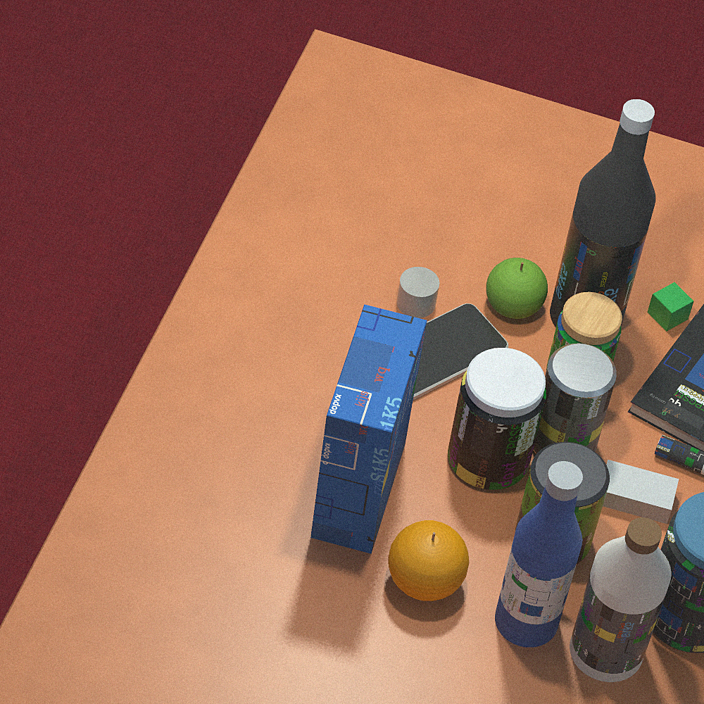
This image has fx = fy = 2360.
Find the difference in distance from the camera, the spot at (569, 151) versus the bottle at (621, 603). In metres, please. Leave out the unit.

0.52

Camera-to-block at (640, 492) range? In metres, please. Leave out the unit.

2.28

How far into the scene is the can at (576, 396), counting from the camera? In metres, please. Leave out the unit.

2.23

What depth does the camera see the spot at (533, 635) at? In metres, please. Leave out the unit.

2.17

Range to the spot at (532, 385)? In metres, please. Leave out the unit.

2.22

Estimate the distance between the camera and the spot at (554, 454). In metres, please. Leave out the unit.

2.19

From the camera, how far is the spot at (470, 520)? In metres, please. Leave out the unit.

2.27

